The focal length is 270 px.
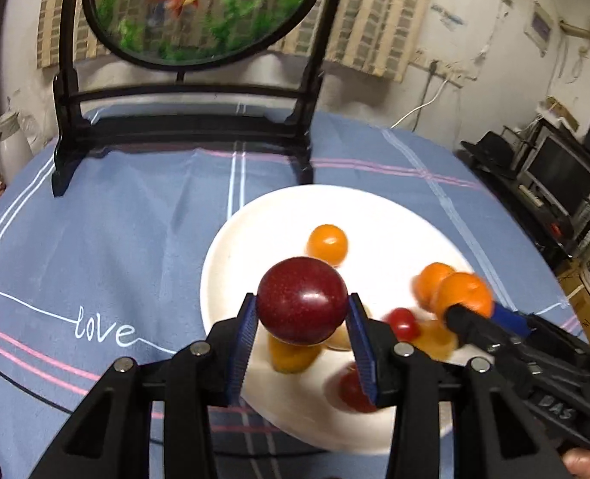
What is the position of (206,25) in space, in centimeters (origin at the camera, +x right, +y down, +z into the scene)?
(-10.6, -24.9, 22.0)

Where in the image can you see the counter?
(65, 238)

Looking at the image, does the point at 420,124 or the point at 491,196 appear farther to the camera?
the point at 420,124

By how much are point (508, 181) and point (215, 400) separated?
1.267 metres

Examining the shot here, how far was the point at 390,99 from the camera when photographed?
0.944 meters

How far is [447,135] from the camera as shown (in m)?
1.080

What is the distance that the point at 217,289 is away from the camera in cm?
17.6

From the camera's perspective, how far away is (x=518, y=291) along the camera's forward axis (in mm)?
260

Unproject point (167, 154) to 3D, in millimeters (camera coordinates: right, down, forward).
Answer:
(-179, -117, 324)

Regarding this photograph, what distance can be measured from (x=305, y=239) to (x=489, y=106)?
140.2 centimetres

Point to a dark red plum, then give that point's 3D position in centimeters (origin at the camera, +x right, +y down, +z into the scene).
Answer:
(303, 300), at (0.3, 2.5, 10.5)

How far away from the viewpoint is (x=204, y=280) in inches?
6.70

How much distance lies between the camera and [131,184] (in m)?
0.264

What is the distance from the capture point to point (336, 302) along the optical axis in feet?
0.362

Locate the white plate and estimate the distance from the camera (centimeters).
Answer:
[267,221], 23.9 centimeters

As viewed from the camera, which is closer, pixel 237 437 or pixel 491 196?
pixel 237 437

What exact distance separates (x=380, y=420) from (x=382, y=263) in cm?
15.2

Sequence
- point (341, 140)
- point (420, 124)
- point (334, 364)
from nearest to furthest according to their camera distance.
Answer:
1. point (334, 364)
2. point (341, 140)
3. point (420, 124)

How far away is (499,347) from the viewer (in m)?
0.099

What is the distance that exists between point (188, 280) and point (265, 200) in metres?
0.101
